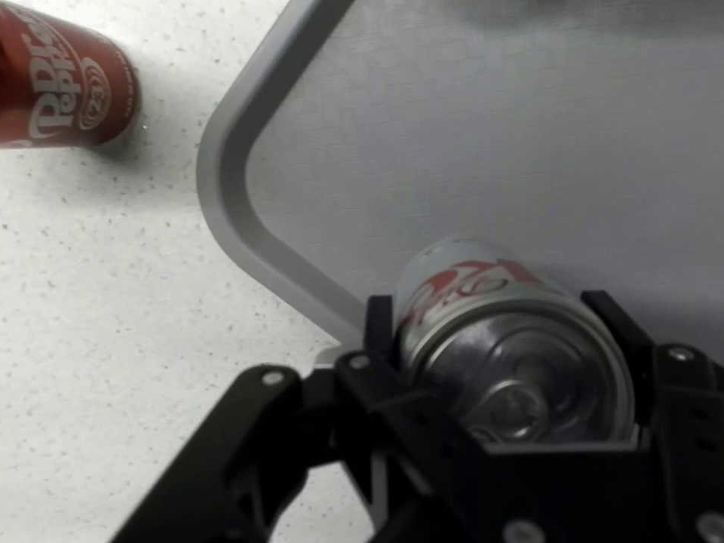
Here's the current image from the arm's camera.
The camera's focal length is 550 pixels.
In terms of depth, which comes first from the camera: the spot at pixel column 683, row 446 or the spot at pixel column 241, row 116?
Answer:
the spot at pixel column 683, row 446
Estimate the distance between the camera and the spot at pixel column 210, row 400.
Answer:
approx. 31.7 centimetres
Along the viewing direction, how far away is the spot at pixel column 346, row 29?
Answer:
approx. 26.9 centimetres
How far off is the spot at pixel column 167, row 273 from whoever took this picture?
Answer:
approx. 30.2 centimetres
